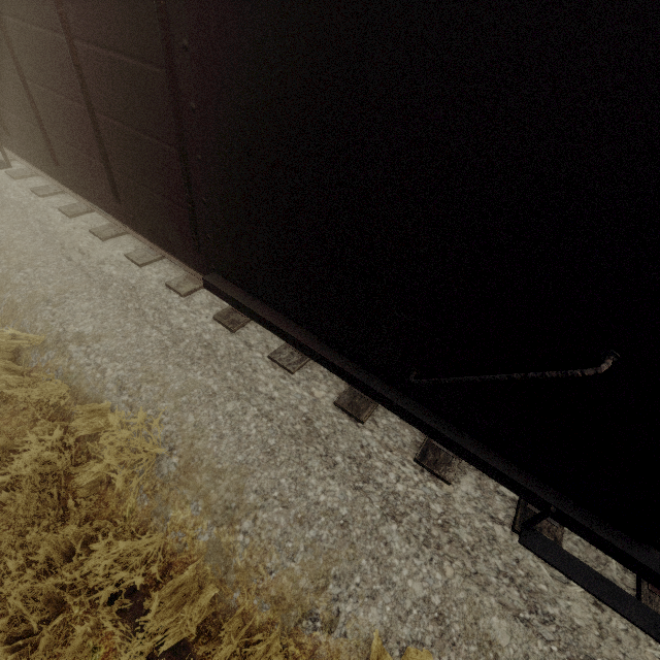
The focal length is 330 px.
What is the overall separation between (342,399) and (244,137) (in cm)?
274

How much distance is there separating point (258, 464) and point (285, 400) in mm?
750

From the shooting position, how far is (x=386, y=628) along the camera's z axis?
258 cm

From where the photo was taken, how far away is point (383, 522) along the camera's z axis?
313cm

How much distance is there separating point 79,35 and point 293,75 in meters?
2.25

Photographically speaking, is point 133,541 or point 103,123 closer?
point 133,541

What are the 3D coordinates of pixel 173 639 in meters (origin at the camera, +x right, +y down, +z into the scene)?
(-1.20, 2.39, 2.54)

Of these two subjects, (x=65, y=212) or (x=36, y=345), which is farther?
(x=65, y=212)

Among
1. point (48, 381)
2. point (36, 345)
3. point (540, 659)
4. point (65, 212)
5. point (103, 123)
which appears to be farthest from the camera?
point (65, 212)

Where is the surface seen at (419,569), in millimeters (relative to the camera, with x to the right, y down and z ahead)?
(782, 2102, 2893)

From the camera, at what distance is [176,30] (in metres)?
2.08

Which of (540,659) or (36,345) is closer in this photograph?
(540,659)

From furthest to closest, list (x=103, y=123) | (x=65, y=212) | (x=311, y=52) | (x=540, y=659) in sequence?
(x=65, y=212), (x=103, y=123), (x=540, y=659), (x=311, y=52)

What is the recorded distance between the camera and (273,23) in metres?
1.70

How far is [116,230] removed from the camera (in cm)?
568

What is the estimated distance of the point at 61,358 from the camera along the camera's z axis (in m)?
4.04

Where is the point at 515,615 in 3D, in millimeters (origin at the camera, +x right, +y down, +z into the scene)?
(1543, 2376, 2750)

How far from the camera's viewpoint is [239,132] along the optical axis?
2191 mm

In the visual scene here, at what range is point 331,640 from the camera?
8.45 ft

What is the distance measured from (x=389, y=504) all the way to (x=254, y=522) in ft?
4.21

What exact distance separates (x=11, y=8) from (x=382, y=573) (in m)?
6.06

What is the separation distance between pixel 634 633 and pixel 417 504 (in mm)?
1849

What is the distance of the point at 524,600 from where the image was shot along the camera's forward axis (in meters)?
2.78
